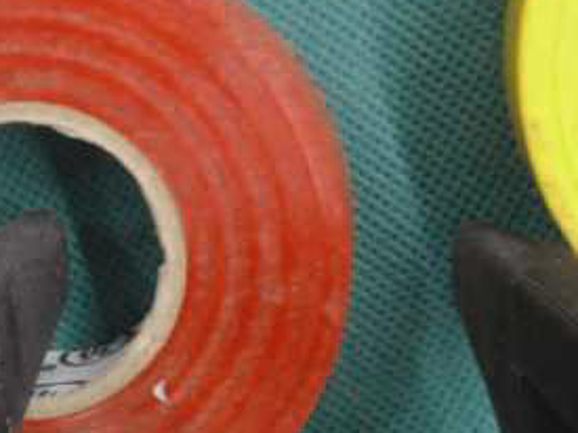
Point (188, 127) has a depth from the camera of 0.15 meters.
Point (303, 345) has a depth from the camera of 0.16 meters.
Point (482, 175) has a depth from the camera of 0.17 meters.
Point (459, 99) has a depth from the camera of 0.17 meters.
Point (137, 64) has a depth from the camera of 0.15 meters.
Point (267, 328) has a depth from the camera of 0.16 meters.
